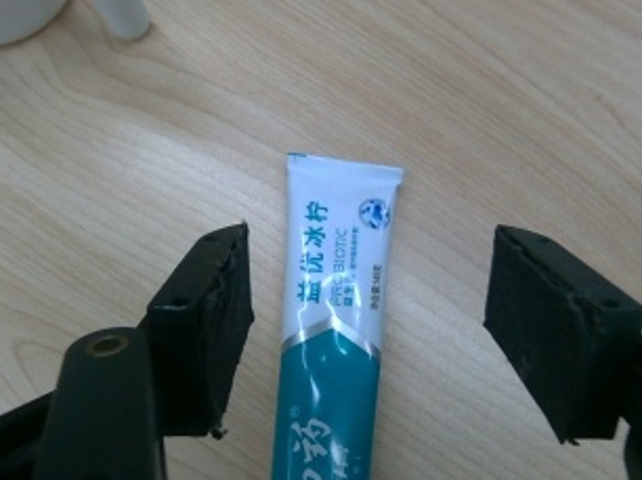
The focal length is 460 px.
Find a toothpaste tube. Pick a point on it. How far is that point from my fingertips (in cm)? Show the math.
Where the fingertips would meet: at (366, 254), depth ≈ 11.2 cm
Toothpaste tube: at (343, 191), depth ≈ 17.5 cm
Forward = object depth - fingertip depth = 17.5 - 11.2 = 6.3 cm
Right of the fingertips ≈ -0.4 cm
Down from the fingertips ≈ -2.0 cm
Total distance = √(forward² + right² + down²) = √(6.3² + (-0.4)² + (-2.0)²) = 6.6 cm
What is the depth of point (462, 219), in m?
0.188
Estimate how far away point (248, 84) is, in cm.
19.7
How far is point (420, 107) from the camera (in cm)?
19.8
